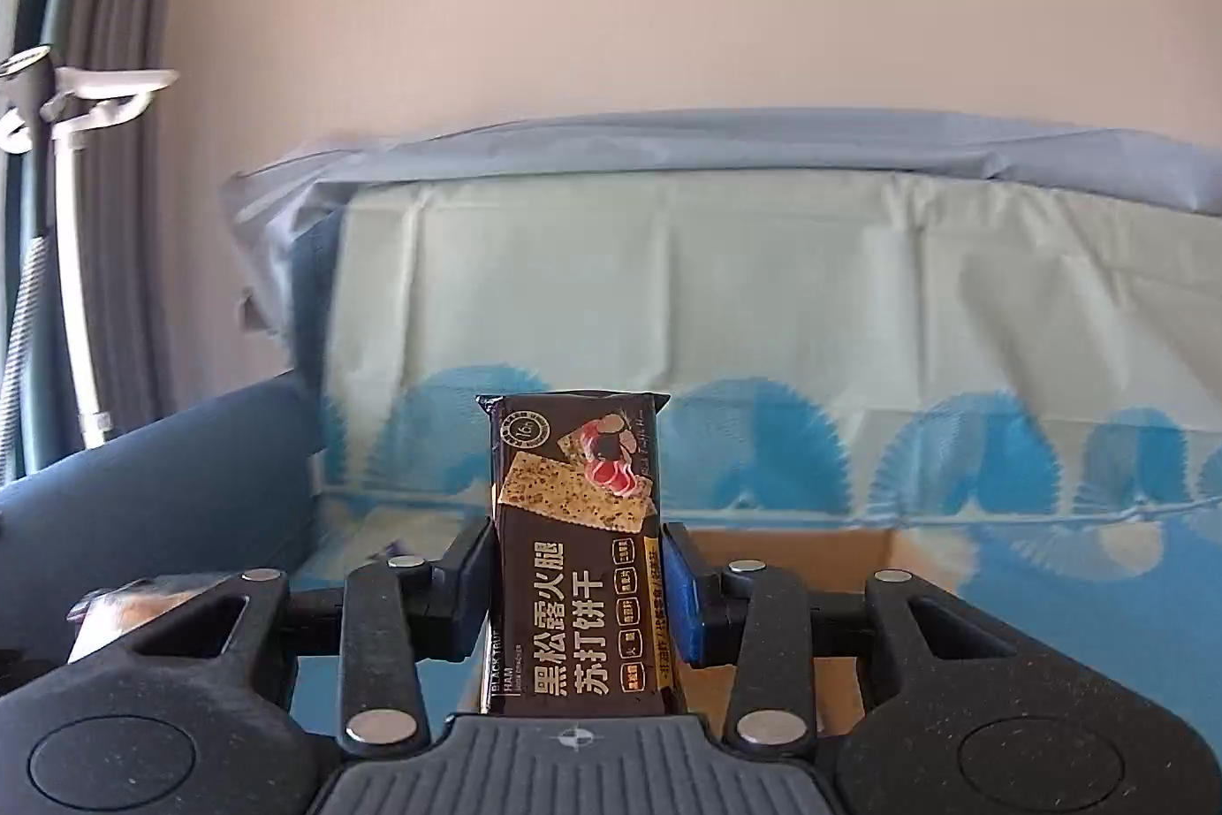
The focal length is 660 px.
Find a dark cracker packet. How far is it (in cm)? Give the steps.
Position in the image: (576, 631)
Edges: (500, 555), (659, 553)
Span in the image = √((659 − 500)² + (555 − 553)²) = 159 px
True span ≈ 2.9 cm
Distance = focal length × true span / span in the image = 660 × 2.9 / 159 = 12.0 cm
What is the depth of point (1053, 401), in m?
0.690
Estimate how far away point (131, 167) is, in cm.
91.8
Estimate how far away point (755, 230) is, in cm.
74.8
